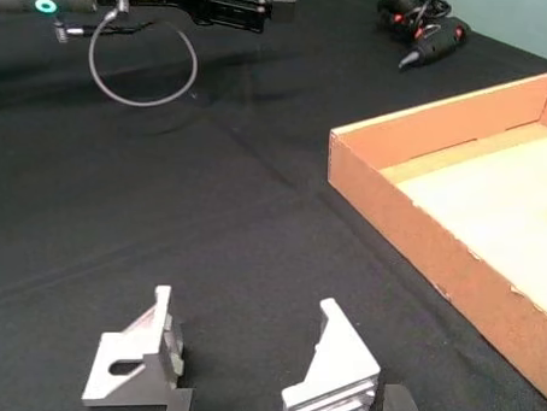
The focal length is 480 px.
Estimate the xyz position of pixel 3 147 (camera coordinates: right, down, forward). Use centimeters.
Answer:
(-22.2, -4.8, 38.0)

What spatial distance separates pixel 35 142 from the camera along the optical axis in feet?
1.267

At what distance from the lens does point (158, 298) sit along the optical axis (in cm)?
19.8

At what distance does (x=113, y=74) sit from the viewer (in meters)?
0.493

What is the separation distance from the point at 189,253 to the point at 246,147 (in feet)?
0.406

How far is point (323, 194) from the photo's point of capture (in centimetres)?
32.4

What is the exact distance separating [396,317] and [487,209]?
0.379 feet

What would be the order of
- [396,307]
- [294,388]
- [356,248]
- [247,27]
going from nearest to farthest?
[294,388] < [396,307] < [356,248] < [247,27]

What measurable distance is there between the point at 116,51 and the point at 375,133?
353mm

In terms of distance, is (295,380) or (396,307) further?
(396,307)

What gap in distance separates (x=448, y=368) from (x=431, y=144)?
18.7 cm

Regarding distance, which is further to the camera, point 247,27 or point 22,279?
point 247,27

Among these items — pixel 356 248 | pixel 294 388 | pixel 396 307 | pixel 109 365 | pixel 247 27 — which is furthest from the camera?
pixel 247 27

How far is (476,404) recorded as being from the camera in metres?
0.203

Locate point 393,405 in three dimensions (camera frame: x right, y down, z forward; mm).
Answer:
(37, 62, 146)

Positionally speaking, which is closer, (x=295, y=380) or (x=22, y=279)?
(x=295, y=380)

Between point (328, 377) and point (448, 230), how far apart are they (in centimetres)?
10.1

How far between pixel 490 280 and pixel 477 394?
5.1 cm

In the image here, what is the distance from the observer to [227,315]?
242mm

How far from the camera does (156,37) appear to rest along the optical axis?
577mm

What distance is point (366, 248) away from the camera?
0.921 feet

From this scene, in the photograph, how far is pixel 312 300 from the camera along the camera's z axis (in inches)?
9.83

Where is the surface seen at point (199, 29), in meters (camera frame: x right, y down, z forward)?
(-0.093, -0.220, 0.600)
